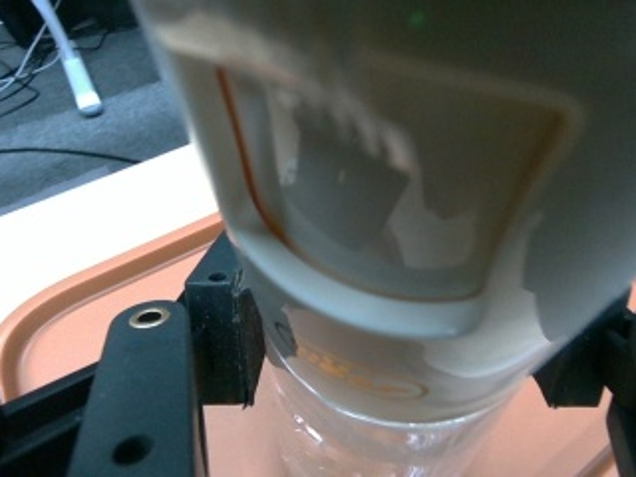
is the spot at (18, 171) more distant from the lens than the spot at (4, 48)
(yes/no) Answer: No.
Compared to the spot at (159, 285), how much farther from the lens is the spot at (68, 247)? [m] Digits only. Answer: 0.13
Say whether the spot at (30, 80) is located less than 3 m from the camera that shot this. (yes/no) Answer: Yes.
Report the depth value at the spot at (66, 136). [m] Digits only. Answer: 1.45
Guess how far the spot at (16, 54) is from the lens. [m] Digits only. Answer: 1.81
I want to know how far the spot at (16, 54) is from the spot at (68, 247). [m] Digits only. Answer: 1.94
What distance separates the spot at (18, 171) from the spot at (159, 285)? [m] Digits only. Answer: 1.43
